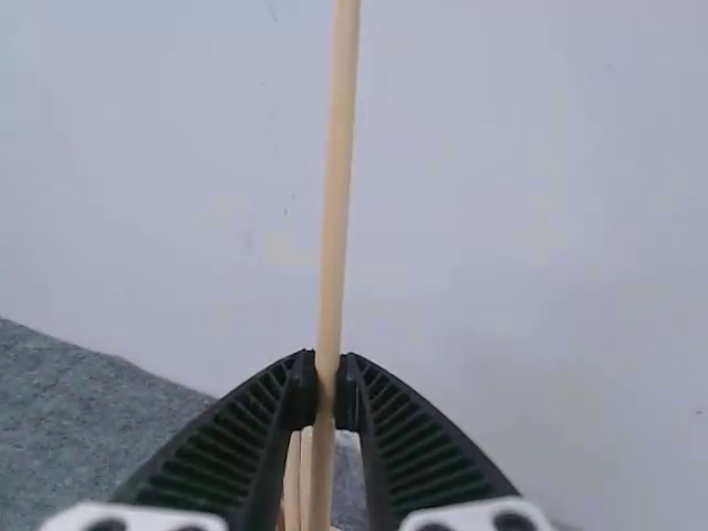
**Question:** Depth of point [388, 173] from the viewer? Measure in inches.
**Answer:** About 10.4 inches from the camera.

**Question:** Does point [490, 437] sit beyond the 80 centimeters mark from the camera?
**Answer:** No.

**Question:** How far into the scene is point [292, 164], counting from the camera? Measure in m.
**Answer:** 0.278 meters or so.

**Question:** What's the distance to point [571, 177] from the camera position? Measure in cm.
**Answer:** The camera is 24.1 centimeters from point [571, 177].

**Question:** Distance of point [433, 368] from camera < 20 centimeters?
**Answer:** No.

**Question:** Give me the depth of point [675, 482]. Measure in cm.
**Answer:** I'd say 31.7 centimeters.

